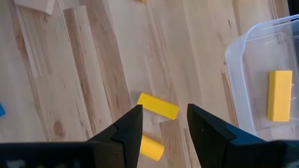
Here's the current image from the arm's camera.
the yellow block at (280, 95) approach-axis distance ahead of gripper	14.4 cm
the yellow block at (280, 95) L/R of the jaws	Right
